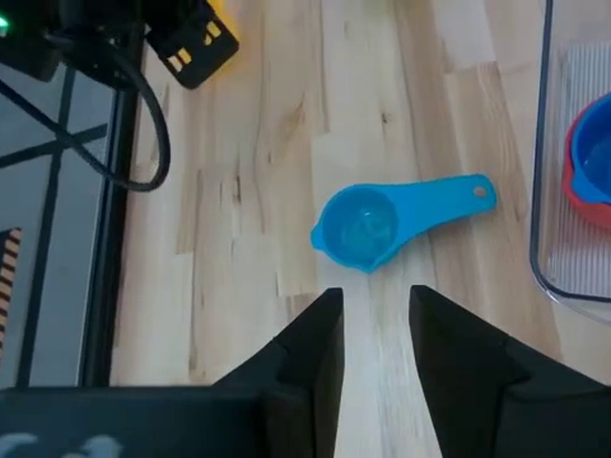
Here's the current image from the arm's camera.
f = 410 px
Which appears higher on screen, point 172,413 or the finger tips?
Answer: In the picture, the finger tips appear higher than point 172,413.
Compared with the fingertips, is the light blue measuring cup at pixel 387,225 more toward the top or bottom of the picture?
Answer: The light blue measuring cup at pixel 387,225 is nearer the top of the picture than the fingertips.
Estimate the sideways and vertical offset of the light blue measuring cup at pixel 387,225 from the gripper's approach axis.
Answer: It's 1.1 in right and 1.9 in down.
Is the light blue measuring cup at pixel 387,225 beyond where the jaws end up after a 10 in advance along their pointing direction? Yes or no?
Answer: no
